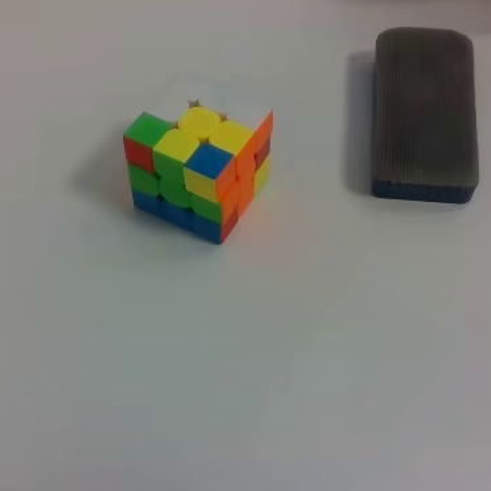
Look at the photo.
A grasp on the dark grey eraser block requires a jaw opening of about 1.5 in.
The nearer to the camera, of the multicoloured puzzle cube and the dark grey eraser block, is the multicoloured puzzle cube.
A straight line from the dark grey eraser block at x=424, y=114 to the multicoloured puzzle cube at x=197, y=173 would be 4.1 in long.
